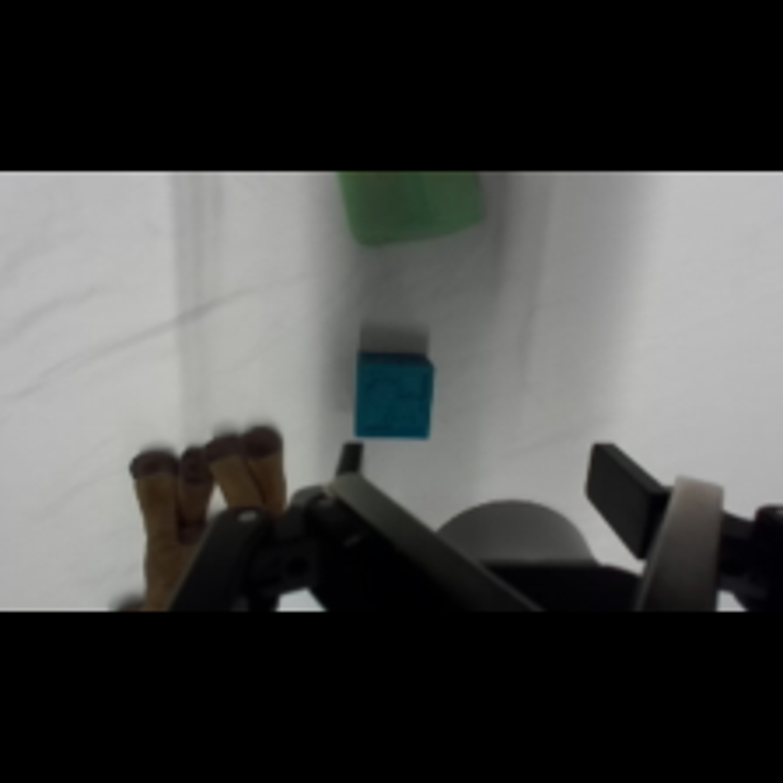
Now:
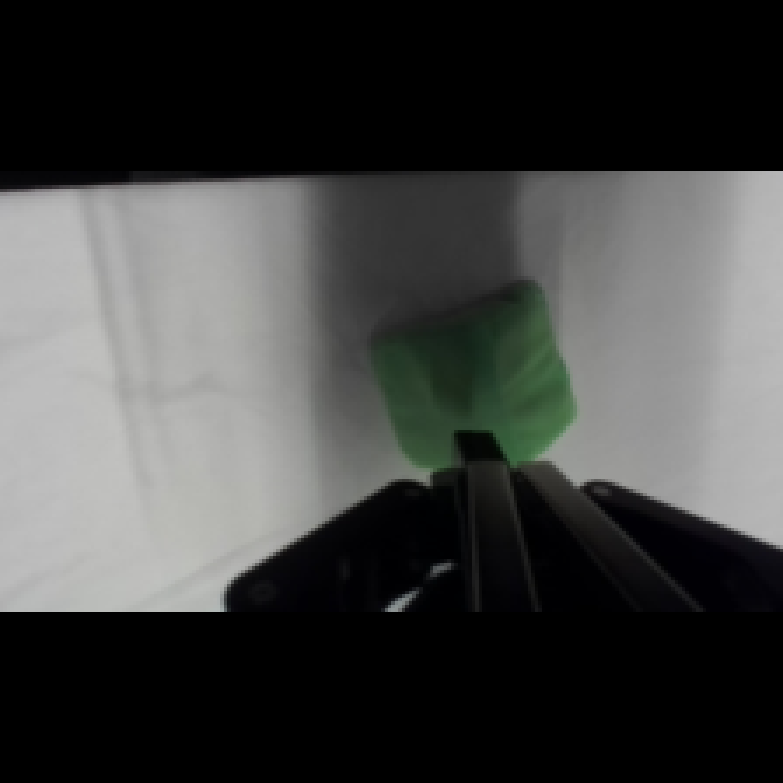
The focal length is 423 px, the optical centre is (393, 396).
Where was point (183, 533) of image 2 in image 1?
[177, 277]
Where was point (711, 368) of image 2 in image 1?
[586, 199]
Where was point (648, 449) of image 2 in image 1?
[536, 258]
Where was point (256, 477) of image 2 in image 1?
[238, 238]
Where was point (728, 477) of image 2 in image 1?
[596, 291]
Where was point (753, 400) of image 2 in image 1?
[616, 229]
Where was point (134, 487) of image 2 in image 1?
[144, 233]
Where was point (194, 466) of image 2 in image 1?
[191, 222]
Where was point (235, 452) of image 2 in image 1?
[224, 215]
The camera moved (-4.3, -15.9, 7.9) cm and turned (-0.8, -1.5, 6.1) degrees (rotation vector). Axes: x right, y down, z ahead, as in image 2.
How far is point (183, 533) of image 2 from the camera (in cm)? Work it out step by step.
In image 1: (177, 277)
Lens distortion: small
Corrected for the turn = (177, 277) rotated by (0.8, 1.5, -6.1) degrees = (178, 295)
Disparity in y = 295 - 533 = -238 px
Pixels from centre = 295 - 396 = -101 px
Depth = (focal length * move down - pixels from centre * move ahead) / disparity = (423 * (-15.9) - (-101) * 7.9) / (-238) = (-6725.7 - (-797.9)) / (-238) = -5927.8 / (-238) = 24.9 cm
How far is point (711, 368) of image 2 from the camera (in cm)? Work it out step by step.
In image 1: (586, 199)
Lens distortion: small
Corrected for the turn = (586, 199) rotated by (0.8, 1.5, -6.1) degrees = (578, 169)
Disparity in y = 169 - 368 = -199 px
Pixels from centre = 169 - 396 = -227 px
Depth = (focal length * move down - pixels from centre * move ahead) / disparity = (423 * (-15.9) - (-227) * 7.9) / (-199) = (-6725.7 - (-1793.3)) / (-199) = -4932.4 / (-199) = 24.8 cm
